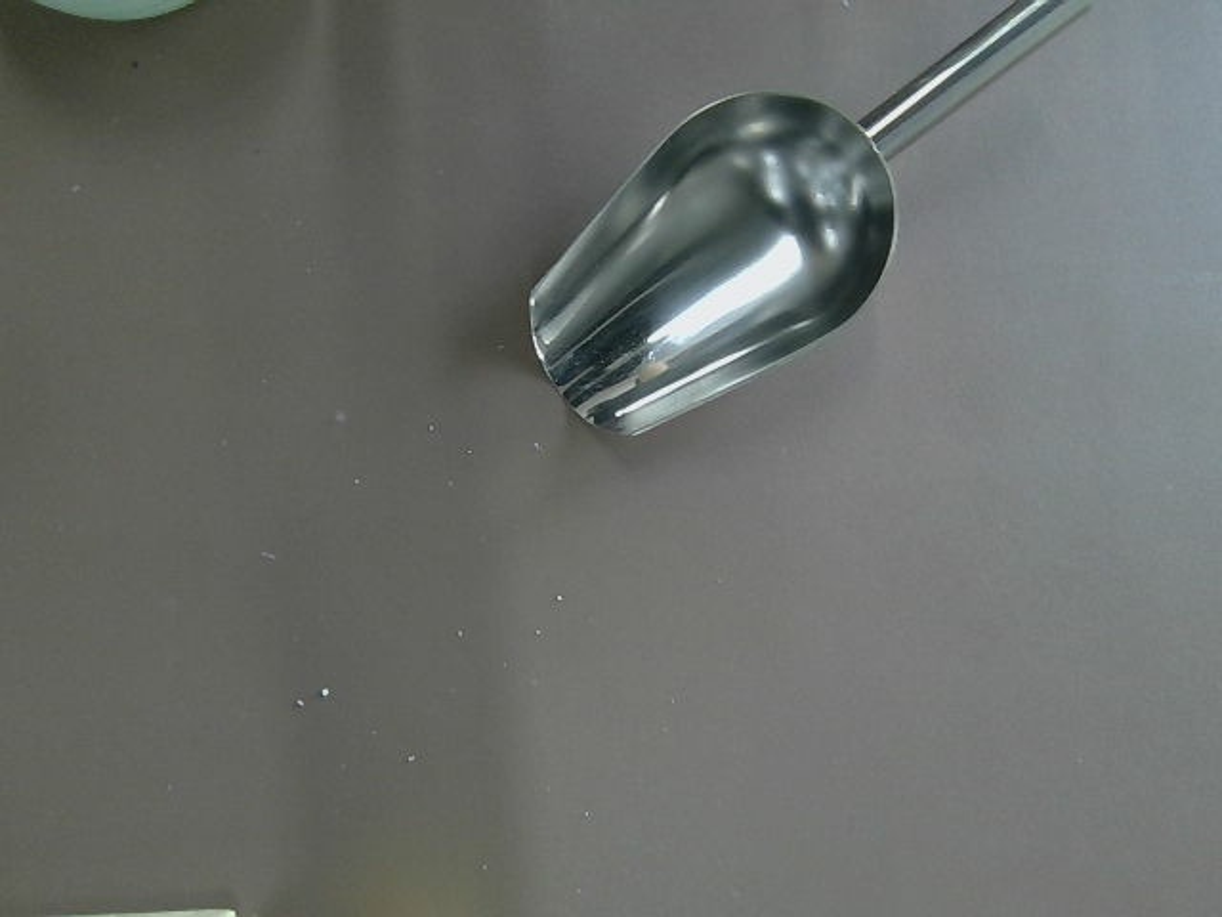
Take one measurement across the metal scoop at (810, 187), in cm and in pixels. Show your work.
True size ≈ 8.5 cm
Opposite edges: (724, 100), (887, 264)
Size in pixels = √((887 - 724)² + (264 - 100)²) = 231 px
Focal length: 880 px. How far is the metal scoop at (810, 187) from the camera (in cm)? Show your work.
Depth = focal length · true size / size in pixels = 880 · 8.5 / 231 = 32.4 cm
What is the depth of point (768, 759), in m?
0.352
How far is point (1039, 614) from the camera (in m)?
0.353
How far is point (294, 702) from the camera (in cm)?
35.7
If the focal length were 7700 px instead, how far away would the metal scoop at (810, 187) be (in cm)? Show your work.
Depth = focal length · true size / size in pixels = 7700 · 8.5 / 231 = 283.3 cm
